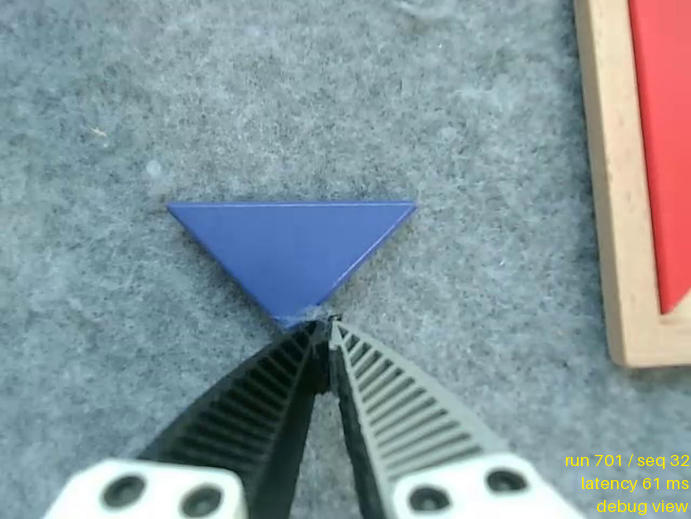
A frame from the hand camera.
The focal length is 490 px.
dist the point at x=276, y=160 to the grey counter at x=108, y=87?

0.050 meters.

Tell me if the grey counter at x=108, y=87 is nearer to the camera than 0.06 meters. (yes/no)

No.

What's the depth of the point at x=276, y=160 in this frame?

0.129 meters.

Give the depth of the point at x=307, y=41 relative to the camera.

0.129 meters.

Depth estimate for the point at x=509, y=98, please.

0.126 meters.

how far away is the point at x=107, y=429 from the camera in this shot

0.128 meters.

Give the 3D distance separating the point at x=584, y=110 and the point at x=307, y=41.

0.074 meters.

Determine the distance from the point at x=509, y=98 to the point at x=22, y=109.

0.130 meters.

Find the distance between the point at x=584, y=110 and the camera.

0.125 meters.

